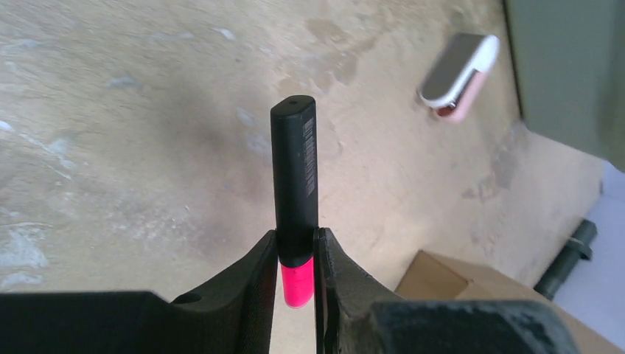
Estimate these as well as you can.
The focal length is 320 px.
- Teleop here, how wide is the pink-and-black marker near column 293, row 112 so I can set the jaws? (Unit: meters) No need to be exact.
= 0.02
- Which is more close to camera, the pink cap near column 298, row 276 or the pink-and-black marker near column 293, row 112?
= pink-and-black marker
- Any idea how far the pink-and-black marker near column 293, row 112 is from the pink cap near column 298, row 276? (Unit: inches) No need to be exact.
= 3
